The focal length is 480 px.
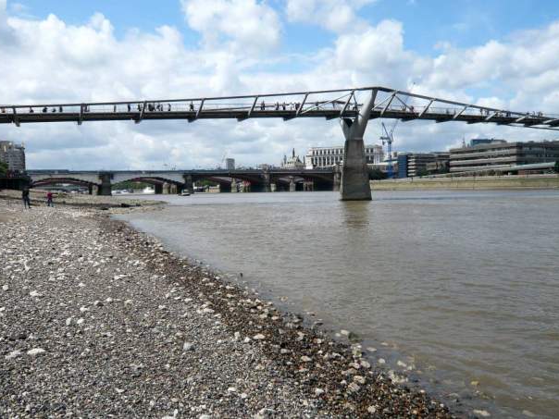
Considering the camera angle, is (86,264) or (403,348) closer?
(403,348)

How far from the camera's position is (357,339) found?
29.9 feet

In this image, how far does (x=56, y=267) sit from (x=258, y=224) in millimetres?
25854

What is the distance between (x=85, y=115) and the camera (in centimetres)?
7274

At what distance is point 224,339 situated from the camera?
830cm

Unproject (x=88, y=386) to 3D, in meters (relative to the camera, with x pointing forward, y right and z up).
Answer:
(6.07, -2.37, -2.19)

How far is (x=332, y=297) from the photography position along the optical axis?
12834 millimetres

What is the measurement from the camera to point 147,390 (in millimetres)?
6074

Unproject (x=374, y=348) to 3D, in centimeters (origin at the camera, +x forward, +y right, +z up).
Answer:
(863, 170, -249)

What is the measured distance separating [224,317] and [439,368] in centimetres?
426

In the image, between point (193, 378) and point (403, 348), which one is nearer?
point (193, 378)

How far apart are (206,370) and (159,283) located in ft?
22.7

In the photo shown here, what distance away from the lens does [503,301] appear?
38.7 feet

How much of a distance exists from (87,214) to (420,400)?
1738 inches

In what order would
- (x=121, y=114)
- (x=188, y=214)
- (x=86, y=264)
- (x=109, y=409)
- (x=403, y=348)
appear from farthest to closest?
(x=121, y=114) → (x=188, y=214) → (x=86, y=264) → (x=403, y=348) → (x=109, y=409)

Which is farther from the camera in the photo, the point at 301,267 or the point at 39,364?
the point at 301,267

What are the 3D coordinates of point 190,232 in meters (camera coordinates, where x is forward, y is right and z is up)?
(33.68, -6.18, -1.60)

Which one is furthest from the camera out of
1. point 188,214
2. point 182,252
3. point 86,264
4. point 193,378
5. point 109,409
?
point 188,214

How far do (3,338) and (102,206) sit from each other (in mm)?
62749

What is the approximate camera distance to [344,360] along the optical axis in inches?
305

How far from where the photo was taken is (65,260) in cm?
1565

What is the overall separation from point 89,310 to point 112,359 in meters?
2.88

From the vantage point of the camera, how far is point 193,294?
475 inches
